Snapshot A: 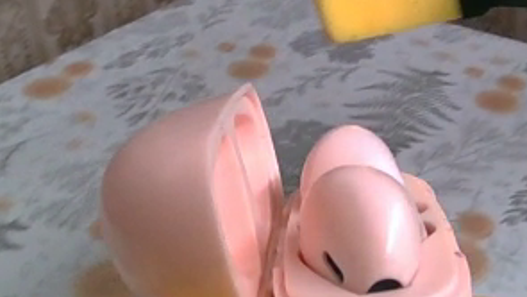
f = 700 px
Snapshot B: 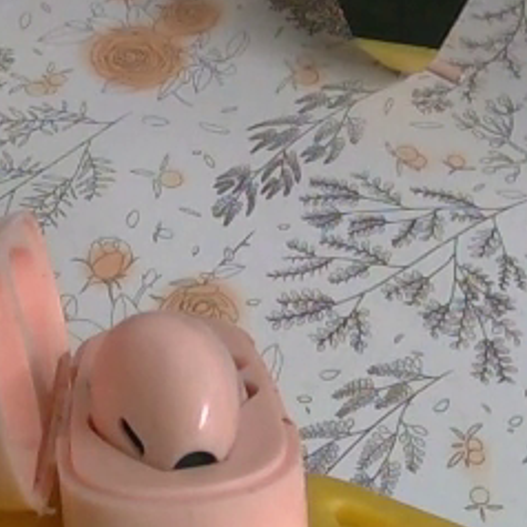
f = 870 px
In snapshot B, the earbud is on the left.
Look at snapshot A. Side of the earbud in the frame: right.
